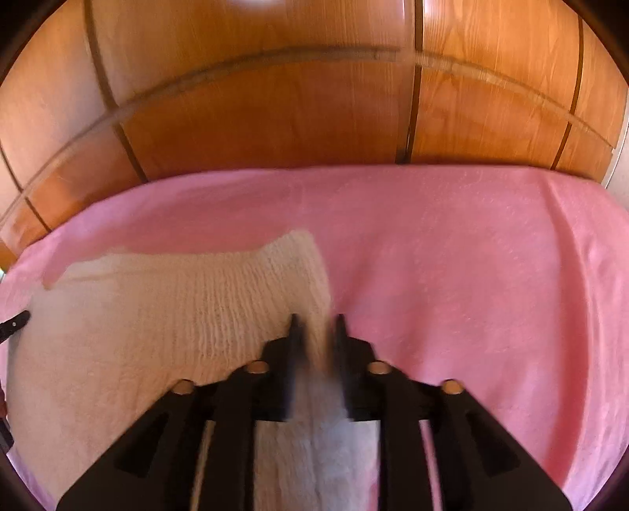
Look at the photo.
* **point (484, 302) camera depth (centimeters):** 14.0
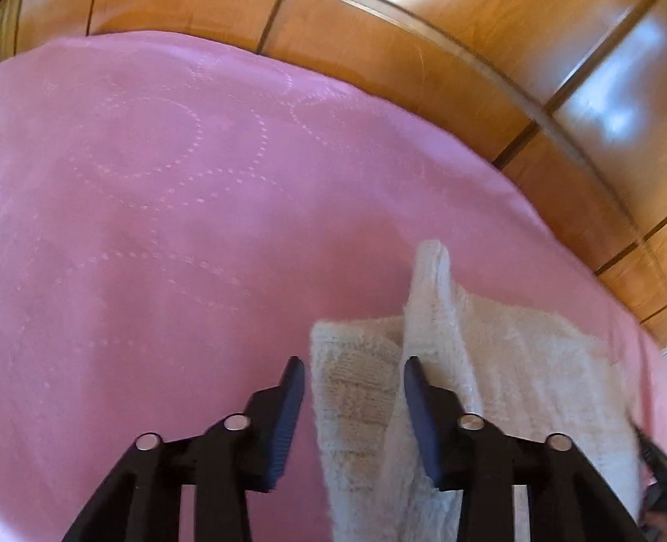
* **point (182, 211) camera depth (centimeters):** 16.1
